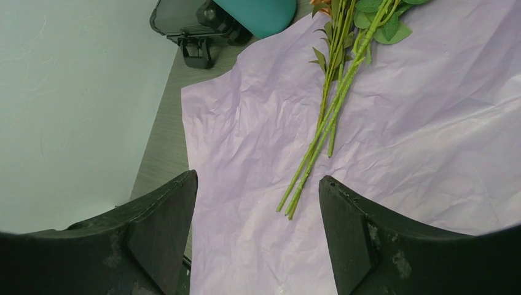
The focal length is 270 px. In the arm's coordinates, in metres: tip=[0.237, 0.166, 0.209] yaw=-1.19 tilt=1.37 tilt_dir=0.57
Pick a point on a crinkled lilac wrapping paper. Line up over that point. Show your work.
Crinkled lilac wrapping paper: pixel (427, 156)
Where the gripper would land: (384, 218)
Offset right in the image: about 0.056 m
Offset up in the image: about 0.053 m
Image right, in the arm's axes = (cos(yaw), sin(yaw)) = (cos(-1.19), sin(-1.19)) = (0.372, -0.928)
Image up, in the arm's axes = (-sin(yaw), cos(yaw)) = (0.928, 0.372)
Move = offset right * image right + offset up * image up = 0.056 * (0.372, -0.928) + 0.053 * (0.928, 0.372) = (0.070, -0.032) m
New position = tip + move = (0.237, 0.166) + (0.070, -0.032) = (0.307, 0.134) m
Length of the move = sqrt(0.070^2 + (-0.032)^2) = 0.077 m
Lined up to begin with (within 0.02 m)? 0.077 >= 0.02, so no
